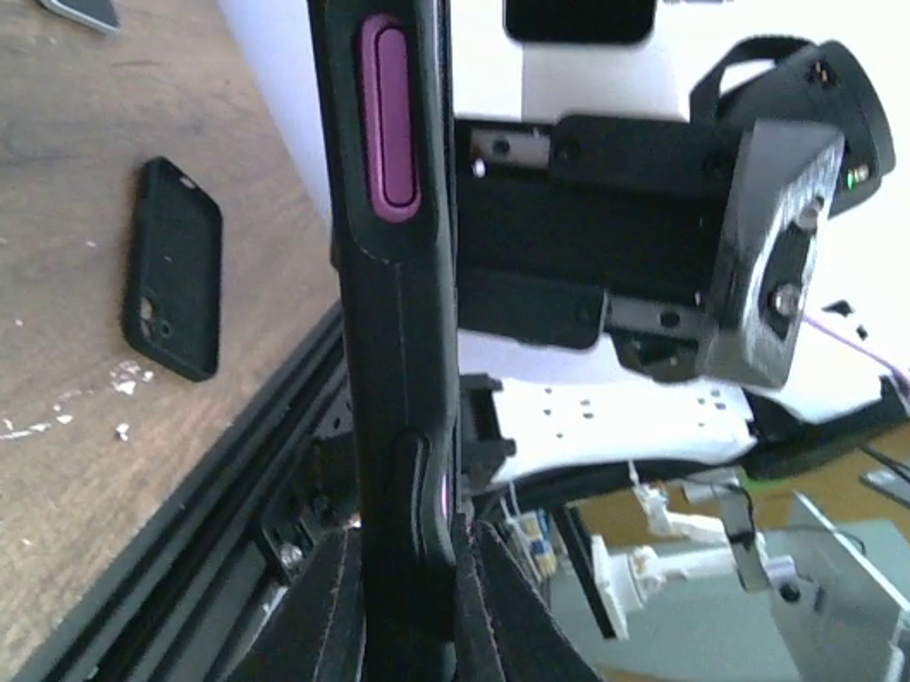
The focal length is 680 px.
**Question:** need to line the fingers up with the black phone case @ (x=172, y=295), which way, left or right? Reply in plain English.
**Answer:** To bring the tool in line with the black phone case @ (x=172, y=295), nudge it left.

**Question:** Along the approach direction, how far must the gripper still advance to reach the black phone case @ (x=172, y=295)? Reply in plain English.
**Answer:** In the gripper's forward direction, the gap from the tips to the black phone case @ (x=172, y=295) measures 12.9 inches.

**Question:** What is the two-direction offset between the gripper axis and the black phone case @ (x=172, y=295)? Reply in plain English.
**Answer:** To center the black phone case @ (x=172, y=295) on the tool axis, the gripper moves 5.9 inches left and 3.8 inches down.

